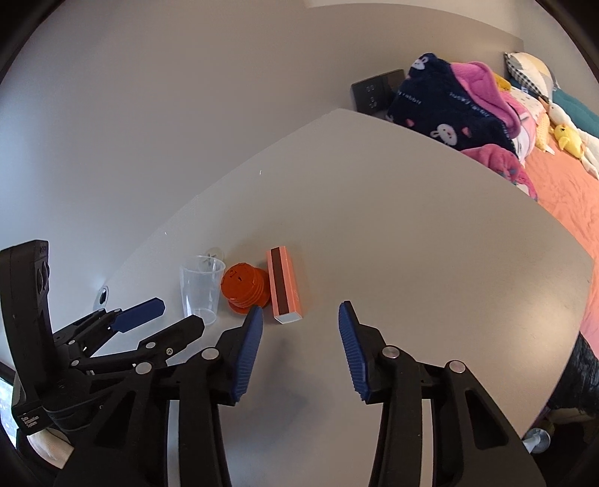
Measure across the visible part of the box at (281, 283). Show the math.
Actual size: about 6.7 cm
Endpoints: (275, 247), (289, 323)
Size in pixels = sqrt((289 - 275)^2 + (323 - 247)^2) = 77 px
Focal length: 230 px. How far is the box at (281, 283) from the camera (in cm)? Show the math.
Depth = focal length * actual size / size in pixels = 230 * 6.7 / 77 = 20.0 cm
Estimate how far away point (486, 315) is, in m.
0.131
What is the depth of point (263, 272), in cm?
19.9
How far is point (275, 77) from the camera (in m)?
0.288
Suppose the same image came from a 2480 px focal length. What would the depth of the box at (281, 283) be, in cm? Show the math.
Depth = focal length * actual size / size in pixels = 2480 * 6.7 / 77 = 215.8 cm
